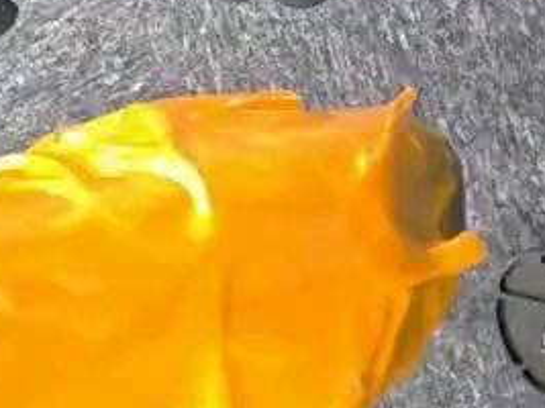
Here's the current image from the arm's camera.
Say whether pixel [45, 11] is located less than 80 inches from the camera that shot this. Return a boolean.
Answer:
true
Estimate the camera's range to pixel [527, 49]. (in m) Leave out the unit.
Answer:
0.582
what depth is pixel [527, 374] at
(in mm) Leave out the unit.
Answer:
608
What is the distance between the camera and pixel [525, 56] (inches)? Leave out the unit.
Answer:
23.0
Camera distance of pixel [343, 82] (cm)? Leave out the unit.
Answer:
64.8
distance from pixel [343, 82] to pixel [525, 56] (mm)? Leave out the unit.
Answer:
126
